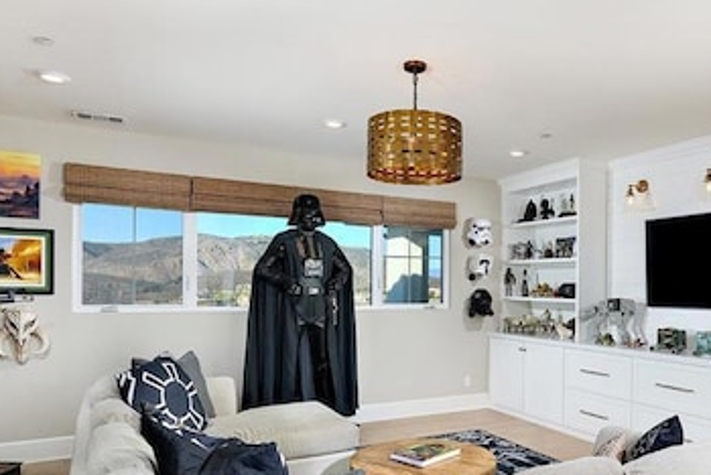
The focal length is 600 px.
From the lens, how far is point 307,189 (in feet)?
17.8

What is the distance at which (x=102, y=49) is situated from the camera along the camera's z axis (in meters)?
3.25

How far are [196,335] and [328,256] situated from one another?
4.04 feet

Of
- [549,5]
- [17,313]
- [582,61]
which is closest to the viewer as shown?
[549,5]

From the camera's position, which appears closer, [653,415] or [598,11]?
[598,11]

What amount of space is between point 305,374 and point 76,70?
254cm

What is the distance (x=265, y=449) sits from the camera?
1.81 m

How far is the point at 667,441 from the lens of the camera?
195 cm

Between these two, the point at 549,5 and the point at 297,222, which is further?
the point at 297,222

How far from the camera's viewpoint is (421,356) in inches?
225

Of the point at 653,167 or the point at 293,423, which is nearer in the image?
the point at 293,423

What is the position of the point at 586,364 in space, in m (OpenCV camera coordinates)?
(1.92, 1.06, 4.70)

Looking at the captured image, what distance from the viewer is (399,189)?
579 cm

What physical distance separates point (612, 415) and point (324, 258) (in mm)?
2616

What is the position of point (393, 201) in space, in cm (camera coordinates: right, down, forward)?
(38, -32, 565)

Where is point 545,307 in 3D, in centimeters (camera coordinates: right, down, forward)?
(197, 72, 594)

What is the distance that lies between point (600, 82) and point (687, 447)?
2154mm

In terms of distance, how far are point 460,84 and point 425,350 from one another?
3058 mm

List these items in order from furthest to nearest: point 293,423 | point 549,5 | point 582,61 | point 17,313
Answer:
point 17,313 → point 293,423 → point 582,61 → point 549,5

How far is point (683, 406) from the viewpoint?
384cm

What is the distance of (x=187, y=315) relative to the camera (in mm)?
5019

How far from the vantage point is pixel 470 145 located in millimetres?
4749

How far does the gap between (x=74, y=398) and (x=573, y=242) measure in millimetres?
4216
